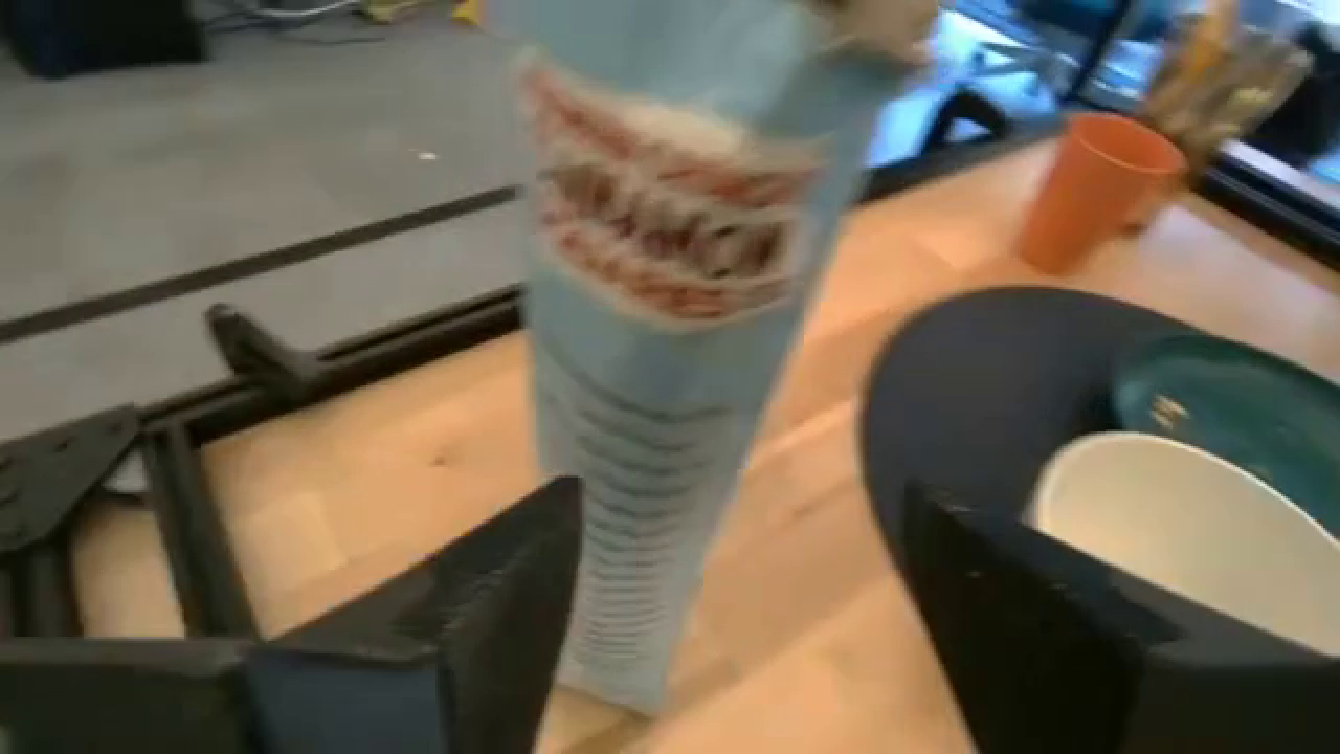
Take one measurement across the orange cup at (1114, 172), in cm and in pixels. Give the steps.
Actual size: about 11.2 cm
Edge pixels: (1075, 264), (1137, 122)
Size in the image = sqrt((1137 - 1075)^2 + (264 - 122)^2) = 155 px
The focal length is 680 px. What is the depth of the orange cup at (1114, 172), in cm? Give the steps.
Distance = focal length * actual size / size in the image = 680 * 11.2 / 155 = 49.1 cm
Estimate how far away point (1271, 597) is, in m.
0.311
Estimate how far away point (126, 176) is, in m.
1.867
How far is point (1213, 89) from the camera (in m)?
0.503
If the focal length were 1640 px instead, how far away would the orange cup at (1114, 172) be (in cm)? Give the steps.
Distance = focal length * actual size / size in the image = 1640 * 11.2 / 155 = 118.5 cm
